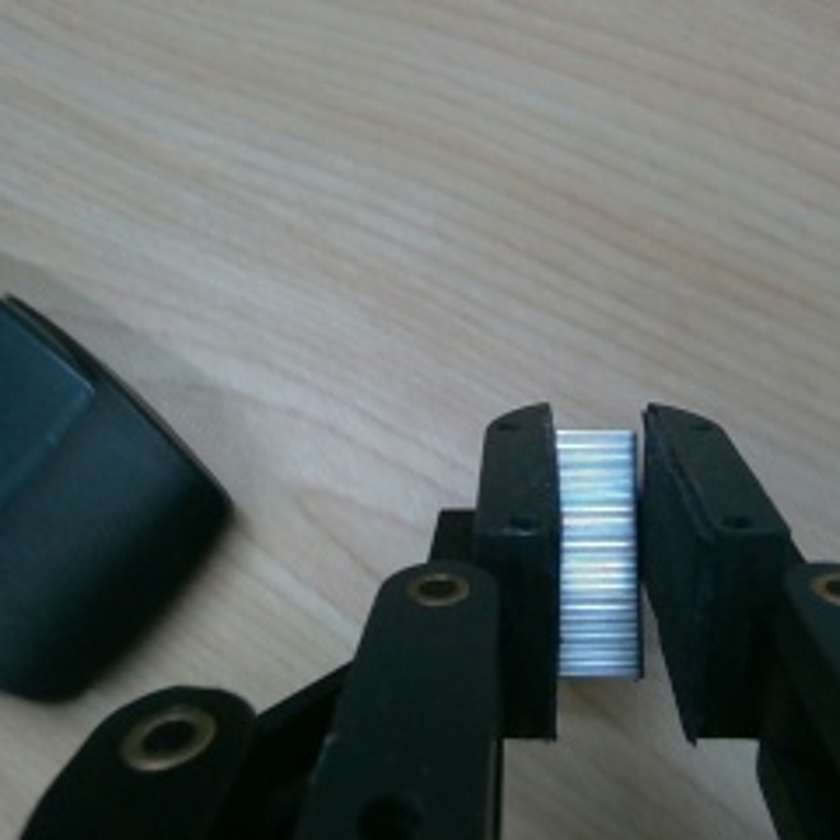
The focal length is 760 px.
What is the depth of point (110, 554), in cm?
11.4
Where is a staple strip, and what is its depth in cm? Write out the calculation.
Pixel: (600, 554)
Edge pixels: (598, 432), (598, 677)
Apparent size = 677 - 432 = 245 px
Real size ≈ 3.2 cm
Distance = focal length * real size / apparent size = 760 * 3.2 / 245 = 9.9 cm
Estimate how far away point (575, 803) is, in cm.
11.0
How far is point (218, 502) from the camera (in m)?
0.122
